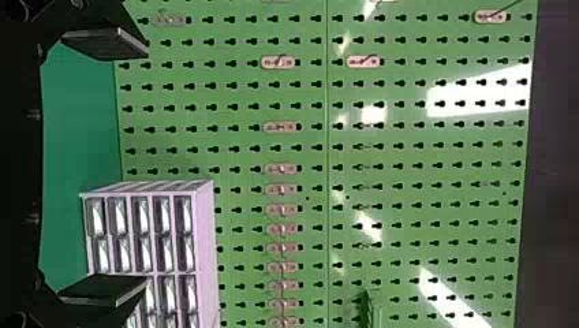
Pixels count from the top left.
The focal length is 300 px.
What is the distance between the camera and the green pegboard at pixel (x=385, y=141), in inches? 28
